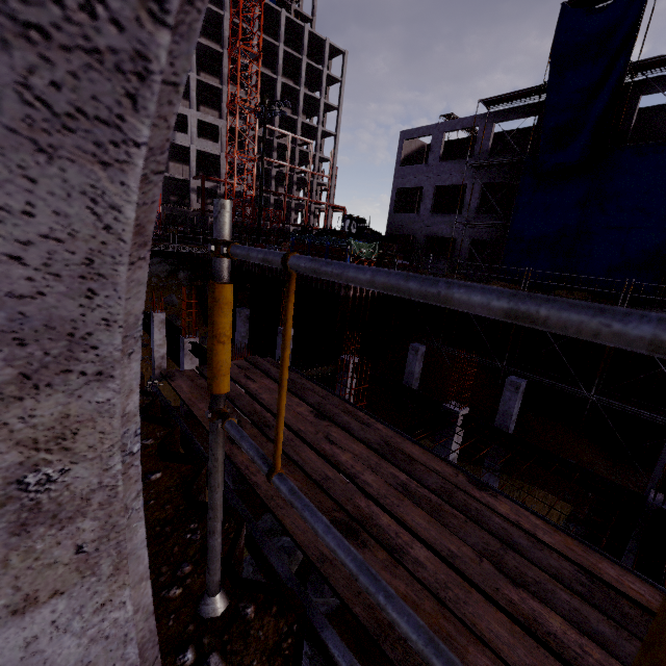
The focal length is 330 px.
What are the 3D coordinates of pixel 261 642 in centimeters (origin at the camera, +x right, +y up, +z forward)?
(-25, -109, 117)

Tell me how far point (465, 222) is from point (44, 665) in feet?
94.5

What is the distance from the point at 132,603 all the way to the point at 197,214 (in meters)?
49.3

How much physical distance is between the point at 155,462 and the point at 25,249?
2051 mm

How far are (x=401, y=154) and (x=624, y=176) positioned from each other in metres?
17.2

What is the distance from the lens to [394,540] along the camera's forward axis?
5.79 ft

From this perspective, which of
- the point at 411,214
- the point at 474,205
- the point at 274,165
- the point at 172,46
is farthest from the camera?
the point at 274,165

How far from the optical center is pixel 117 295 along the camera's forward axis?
0.43m

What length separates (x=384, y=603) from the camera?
527mm

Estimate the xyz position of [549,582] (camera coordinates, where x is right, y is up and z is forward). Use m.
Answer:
(1.06, -1.22, 1.63)

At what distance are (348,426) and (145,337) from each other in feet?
89.2

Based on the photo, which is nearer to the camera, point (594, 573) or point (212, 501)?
point (212, 501)

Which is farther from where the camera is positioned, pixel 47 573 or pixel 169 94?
pixel 47 573

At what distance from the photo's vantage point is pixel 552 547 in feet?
6.08

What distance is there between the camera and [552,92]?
19.3 metres

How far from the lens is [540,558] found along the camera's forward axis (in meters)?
1.76

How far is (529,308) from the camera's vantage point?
0.33m

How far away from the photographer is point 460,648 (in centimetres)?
132

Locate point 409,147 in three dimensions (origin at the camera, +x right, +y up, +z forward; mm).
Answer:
(7052, 17127, 30703)

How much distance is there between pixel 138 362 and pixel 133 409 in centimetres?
10

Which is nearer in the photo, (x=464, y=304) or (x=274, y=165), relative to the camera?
(x=464, y=304)

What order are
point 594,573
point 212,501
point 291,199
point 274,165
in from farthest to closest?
point 291,199 > point 274,165 > point 594,573 > point 212,501

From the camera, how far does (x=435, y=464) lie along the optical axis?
2.47 m
